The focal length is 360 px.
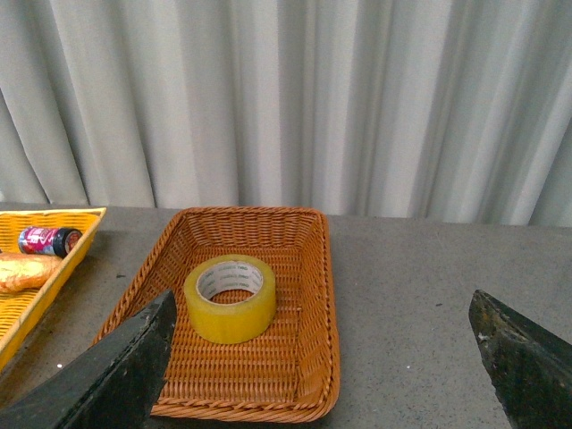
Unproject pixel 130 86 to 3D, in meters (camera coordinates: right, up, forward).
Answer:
(-0.275, 0.235, 0.625)

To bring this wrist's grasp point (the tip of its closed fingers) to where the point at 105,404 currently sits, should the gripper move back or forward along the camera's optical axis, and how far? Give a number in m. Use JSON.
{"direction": "back", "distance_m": 0.030}

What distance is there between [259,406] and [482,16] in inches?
24.57

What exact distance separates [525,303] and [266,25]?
1.839ft

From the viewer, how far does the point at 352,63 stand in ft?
1.89

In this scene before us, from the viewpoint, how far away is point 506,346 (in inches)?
3.25

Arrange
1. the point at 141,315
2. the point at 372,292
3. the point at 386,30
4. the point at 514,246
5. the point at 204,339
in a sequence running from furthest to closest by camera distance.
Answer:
the point at 514,246 > the point at 386,30 > the point at 372,292 > the point at 204,339 > the point at 141,315

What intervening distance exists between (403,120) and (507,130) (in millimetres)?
179

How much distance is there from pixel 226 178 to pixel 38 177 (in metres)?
0.38

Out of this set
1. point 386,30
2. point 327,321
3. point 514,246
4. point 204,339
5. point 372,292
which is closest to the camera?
point 327,321

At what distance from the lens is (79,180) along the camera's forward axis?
72.3cm

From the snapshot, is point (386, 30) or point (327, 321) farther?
point (386, 30)

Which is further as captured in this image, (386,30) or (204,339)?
(386,30)

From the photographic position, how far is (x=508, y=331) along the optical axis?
0.08 meters

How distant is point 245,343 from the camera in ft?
1.37

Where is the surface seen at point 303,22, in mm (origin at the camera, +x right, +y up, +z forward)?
(27, 319, 575)

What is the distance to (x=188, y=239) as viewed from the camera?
1.876ft

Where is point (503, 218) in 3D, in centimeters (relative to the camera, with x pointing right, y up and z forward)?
(42.5, 0.1, 69.1)

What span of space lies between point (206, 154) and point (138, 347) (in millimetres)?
608

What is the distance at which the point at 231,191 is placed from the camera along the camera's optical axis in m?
0.71

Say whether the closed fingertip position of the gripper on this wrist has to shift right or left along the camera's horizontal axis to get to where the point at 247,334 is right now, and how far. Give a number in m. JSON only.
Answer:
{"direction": "left", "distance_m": 0.054}

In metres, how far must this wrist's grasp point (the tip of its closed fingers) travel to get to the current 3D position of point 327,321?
0.29

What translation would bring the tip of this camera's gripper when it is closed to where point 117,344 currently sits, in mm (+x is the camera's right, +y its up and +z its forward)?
(-44, -5, -24)

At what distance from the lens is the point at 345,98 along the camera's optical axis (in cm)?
60.6

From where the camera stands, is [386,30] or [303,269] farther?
[386,30]

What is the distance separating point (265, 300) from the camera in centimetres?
41.6

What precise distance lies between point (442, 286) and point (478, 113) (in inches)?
12.12
